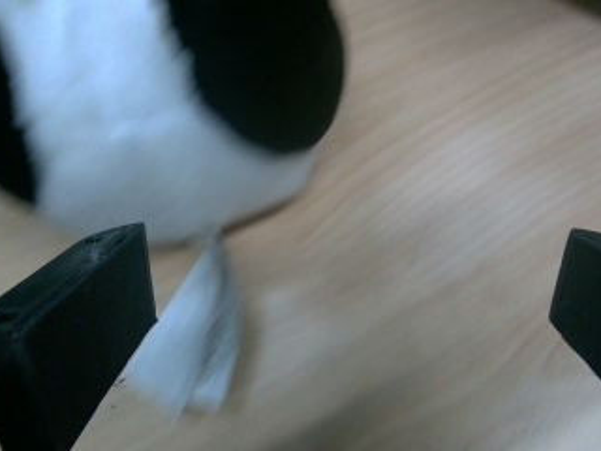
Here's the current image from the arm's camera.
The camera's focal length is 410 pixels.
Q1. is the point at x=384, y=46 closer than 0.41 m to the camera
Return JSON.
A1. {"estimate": true}

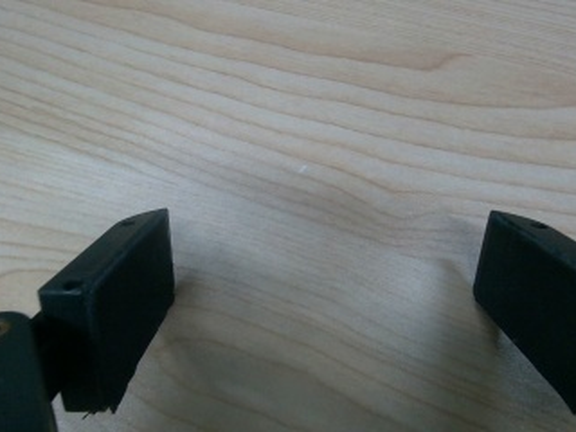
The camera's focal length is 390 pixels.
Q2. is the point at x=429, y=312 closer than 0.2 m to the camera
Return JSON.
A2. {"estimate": true}

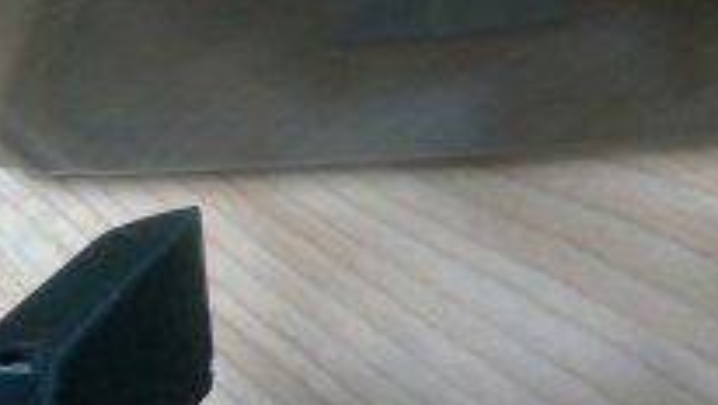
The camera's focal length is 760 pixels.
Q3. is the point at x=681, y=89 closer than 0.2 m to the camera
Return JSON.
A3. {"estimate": true}

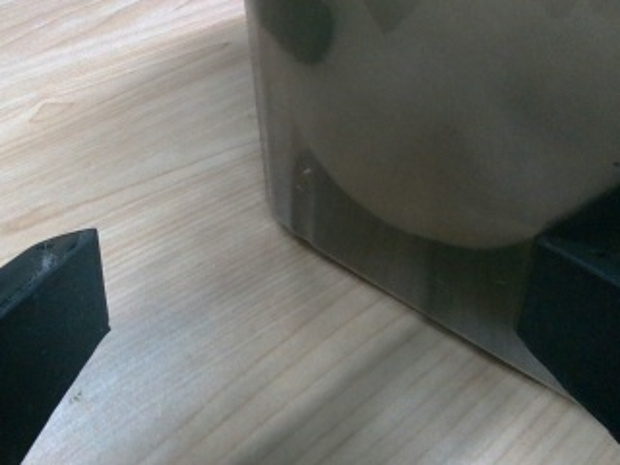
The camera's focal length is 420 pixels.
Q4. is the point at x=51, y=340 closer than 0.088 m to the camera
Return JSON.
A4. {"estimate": true}

